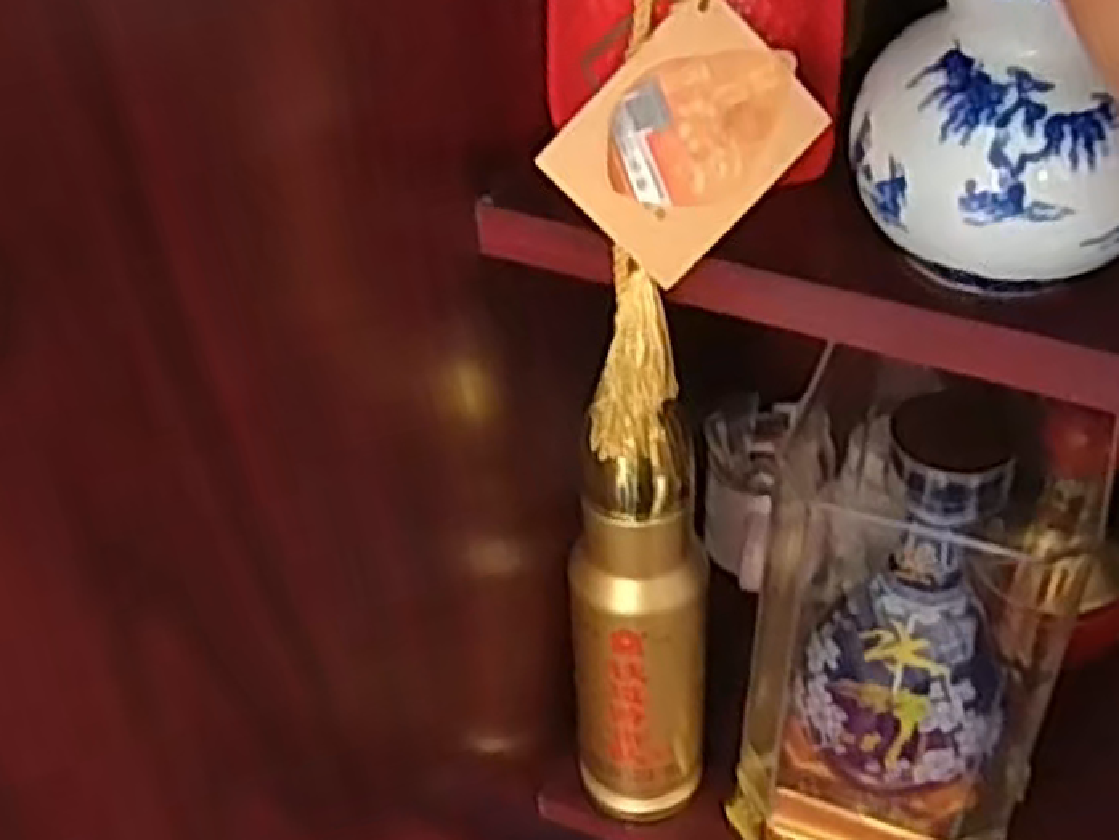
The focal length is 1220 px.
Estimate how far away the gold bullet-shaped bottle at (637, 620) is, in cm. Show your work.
Endpoints: (671, 420), (671, 817)
True span ≈ 21.1 cm
Span in pixels = 817 − 420 = 397 px
Depth = focal length × true span ÷ span in pixels = 1220 × 21.1 ÷ 397 = 64.8 cm
